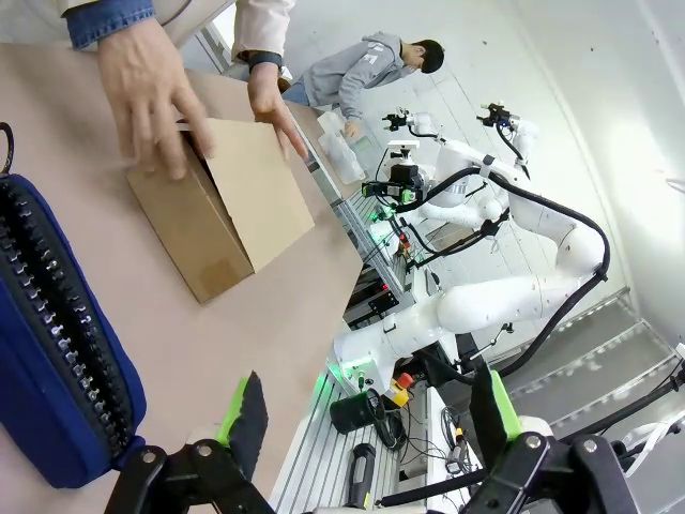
**Tell me how far into the scene the spot at column 339, row 184 sits, measured from the camera. No need to be exact. Write numbers in words.**
One hundred ninety-eight centimetres.

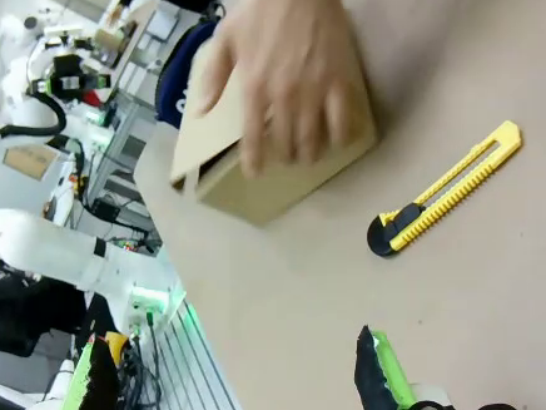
**Tell me how far into the scene the spot at column 187, row 405 sits, measured from the camera. No need to be exact. Write numbers in words.**
Seventy-five centimetres.

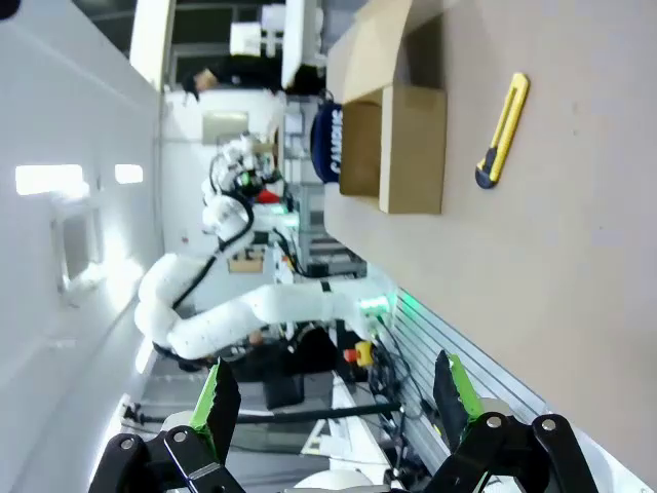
**Tell me how far into the scene the spot at column 148, row 34 sits, measured from the camera. No need to be exact. Write numbers in words.**
Four hundred ninety centimetres.

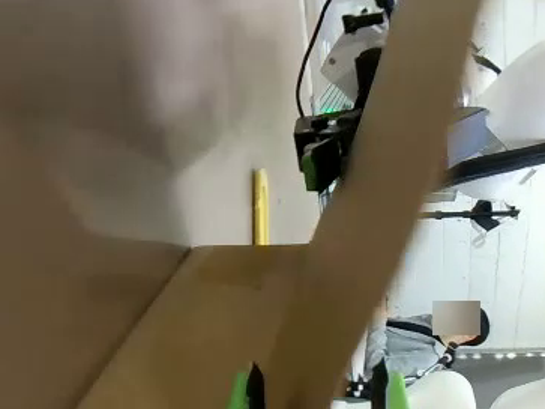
**Tell me how far into the scene the spot at column 24, row 357 sits, measured from the camera. No need to be exact. Write numbers in words.**
Twenty-one centimetres.

